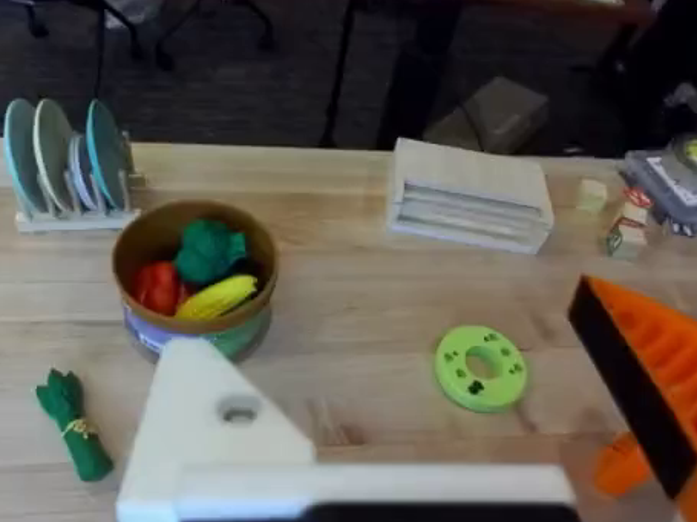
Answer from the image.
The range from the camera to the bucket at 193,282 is 481 millimetres.
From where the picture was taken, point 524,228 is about 675 millimetres away.
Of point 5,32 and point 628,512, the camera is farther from point 5,32.
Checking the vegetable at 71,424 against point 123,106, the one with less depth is the vegetable at 71,424.
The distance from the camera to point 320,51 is 2652 millimetres.
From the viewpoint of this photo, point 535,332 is 607 millimetres away.
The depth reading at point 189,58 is 2417 millimetres.
